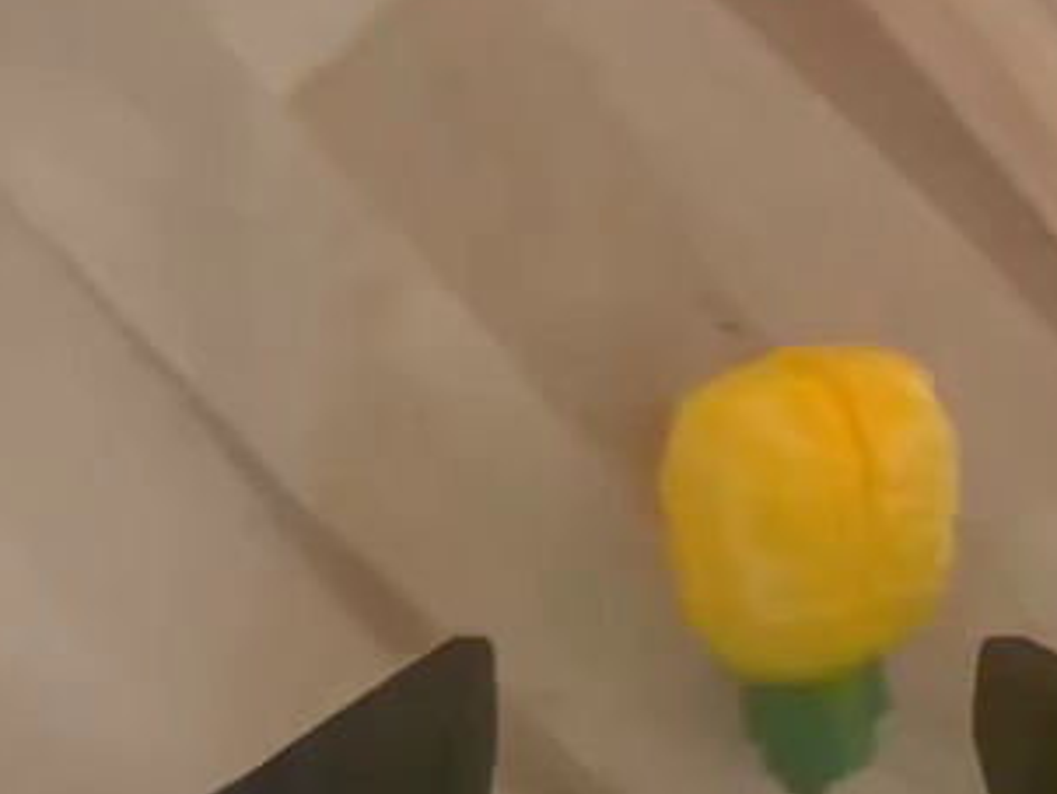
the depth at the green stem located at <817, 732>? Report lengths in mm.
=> Roughly 194 millimeters.
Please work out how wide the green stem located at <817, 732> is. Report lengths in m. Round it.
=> 0.02 meters or so.
